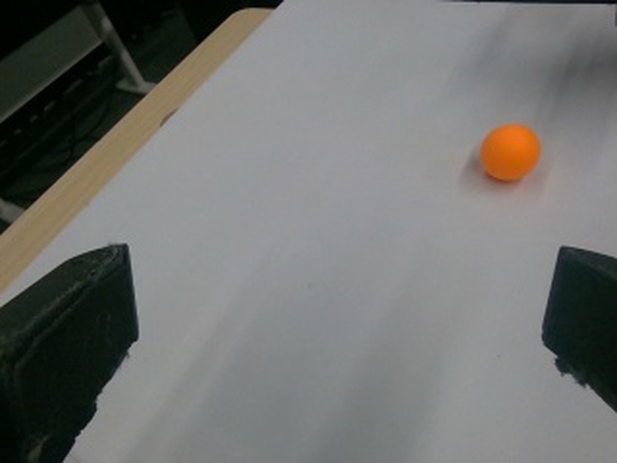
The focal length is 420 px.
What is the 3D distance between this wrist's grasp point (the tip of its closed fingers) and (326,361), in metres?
0.17

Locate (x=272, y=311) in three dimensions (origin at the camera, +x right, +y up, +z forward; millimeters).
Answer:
(-25, -56, 294)

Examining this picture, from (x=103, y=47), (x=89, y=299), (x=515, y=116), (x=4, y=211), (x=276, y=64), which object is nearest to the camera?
(x=89, y=299)

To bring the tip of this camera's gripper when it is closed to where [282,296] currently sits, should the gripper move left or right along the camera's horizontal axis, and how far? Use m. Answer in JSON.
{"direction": "left", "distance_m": 0.027}

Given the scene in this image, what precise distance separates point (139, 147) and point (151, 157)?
0.195 ft

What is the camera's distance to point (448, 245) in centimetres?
29.7

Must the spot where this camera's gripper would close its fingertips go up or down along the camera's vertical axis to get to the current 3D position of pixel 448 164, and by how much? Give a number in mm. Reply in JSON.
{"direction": "up", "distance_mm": 62}

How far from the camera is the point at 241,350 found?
0.923 feet

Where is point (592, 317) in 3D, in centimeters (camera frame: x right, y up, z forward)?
(4.8, -1.4, 7.0)

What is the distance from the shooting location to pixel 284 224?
1.109 feet

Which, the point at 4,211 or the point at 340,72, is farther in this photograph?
the point at 4,211

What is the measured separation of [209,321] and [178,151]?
0.653 feet

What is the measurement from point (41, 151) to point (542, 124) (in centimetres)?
192.5

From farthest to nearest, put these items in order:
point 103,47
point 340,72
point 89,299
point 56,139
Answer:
1. point 103,47
2. point 56,139
3. point 340,72
4. point 89,299

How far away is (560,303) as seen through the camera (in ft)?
0.25

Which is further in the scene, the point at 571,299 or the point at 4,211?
the point at 4,211

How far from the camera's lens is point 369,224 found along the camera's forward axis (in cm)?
32.1

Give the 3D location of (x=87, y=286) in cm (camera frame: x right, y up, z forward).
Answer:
(-3.7, -0.9, 7.0)

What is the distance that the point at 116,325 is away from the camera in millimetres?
78

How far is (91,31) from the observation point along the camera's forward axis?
1.66 meters

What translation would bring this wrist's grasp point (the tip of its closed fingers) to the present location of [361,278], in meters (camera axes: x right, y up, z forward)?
(0.029, -0.026, 0.182)

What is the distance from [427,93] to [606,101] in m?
0.14

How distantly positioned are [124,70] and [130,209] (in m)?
1.71

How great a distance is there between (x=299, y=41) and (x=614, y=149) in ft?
1.13

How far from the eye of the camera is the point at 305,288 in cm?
30.0

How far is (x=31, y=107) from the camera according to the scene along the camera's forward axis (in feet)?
6.04

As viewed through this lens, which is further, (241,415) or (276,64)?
(276,64)
